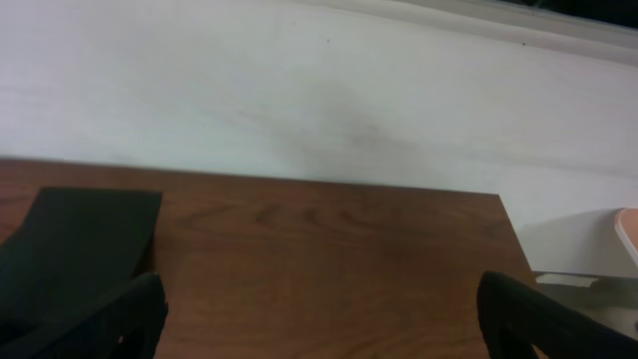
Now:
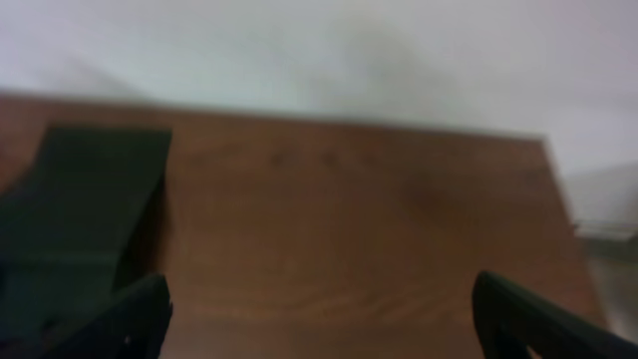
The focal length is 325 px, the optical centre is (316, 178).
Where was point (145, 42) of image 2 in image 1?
[144, 114]
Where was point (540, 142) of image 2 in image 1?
[497, 196]
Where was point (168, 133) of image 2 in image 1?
[159, 194]
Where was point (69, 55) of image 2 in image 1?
[71, 124]
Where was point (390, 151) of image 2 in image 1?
[365, 207]
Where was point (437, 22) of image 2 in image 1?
[398, 100]
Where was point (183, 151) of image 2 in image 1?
[173, 210]
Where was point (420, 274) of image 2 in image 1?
[398, 324]
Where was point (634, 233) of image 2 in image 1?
[593, 279]
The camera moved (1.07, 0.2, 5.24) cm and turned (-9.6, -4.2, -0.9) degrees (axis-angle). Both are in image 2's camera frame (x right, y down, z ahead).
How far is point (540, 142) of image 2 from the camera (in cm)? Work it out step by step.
Same point in image 1: (497, 196)
Lens distortion: small
Without the rotation = (497, 196) rotated by (9.6, 4.2, 0.9) degrees = (531, 144)
Disparity in x = 531 - 540 = -9 px, too small to triangulate
Depth by eye ≈ 67.7 cm
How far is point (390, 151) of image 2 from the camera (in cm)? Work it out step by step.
Same point in image 1: (365, 207)
Lens distortion: small
Without the rotation = (365, 207) rotated by (9.6, 4.2, 0.9) degrees = (390, 153)
Disparity in y = 153 - 151 = 2 px, too small to triangulate
Depth by eye ≈ 61.5 cm
